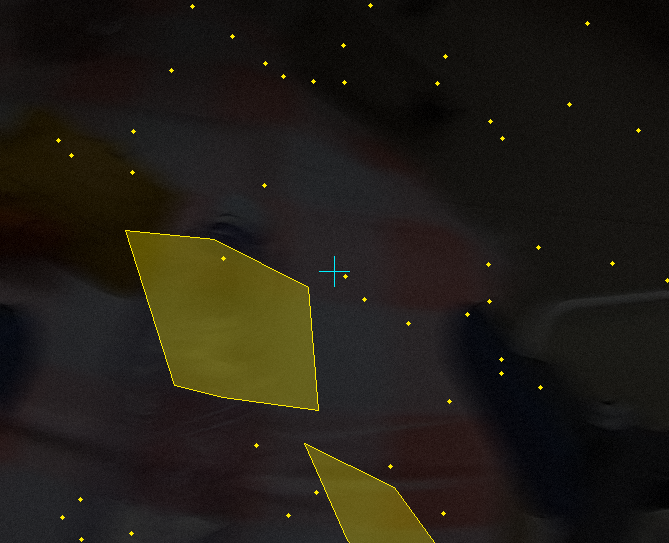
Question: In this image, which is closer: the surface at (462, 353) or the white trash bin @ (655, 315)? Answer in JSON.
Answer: {"value": "surface at (462, 353)"}

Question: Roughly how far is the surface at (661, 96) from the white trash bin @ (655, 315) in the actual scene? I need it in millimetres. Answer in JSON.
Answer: {"value_mm": 886}

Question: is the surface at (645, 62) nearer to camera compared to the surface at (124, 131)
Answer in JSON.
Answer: {"value": false}

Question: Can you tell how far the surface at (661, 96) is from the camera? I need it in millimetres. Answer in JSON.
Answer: {"value_mm": 924}

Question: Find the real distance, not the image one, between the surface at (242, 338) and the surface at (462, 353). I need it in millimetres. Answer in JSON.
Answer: {"value_mm": 105}

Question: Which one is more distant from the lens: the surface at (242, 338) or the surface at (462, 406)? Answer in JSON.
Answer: {"value": "surface at (462, 406)"}

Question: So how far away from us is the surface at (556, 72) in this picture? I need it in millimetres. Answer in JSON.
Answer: {"value_mm": 868}

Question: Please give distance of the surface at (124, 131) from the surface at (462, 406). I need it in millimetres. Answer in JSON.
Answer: {"value_mm": 248}

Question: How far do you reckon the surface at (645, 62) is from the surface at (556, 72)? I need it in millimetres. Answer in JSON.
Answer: {"value_mm": 351}

